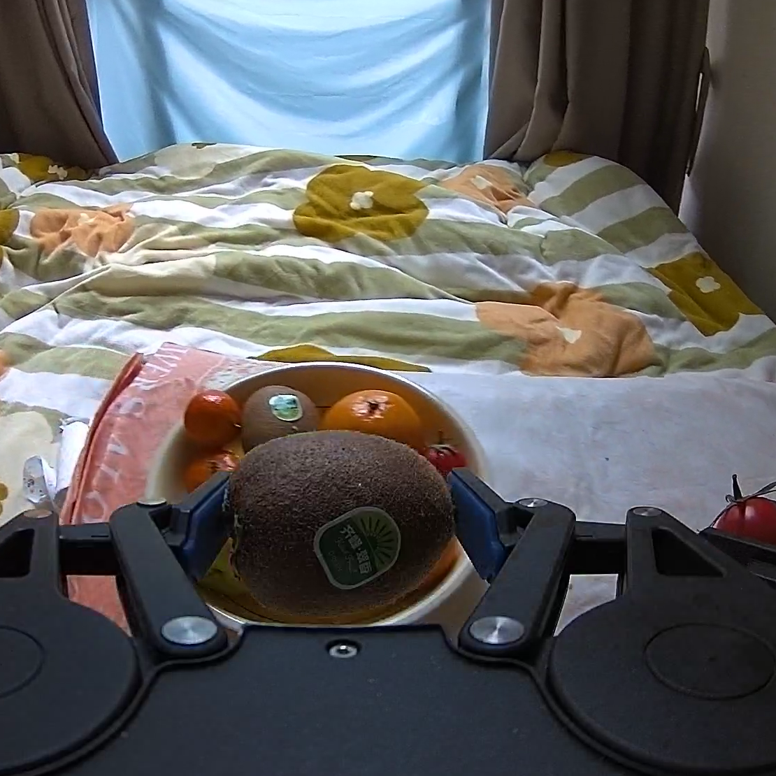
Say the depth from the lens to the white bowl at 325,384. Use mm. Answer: 362 millimeters
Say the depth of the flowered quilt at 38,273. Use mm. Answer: 880 millimeters
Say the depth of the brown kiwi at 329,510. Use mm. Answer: 114 millimeters
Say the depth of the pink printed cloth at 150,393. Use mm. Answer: 386 millimeters
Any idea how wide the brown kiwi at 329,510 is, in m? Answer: 0.053 meters
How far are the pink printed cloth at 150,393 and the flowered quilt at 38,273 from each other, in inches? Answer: 27.3 inches
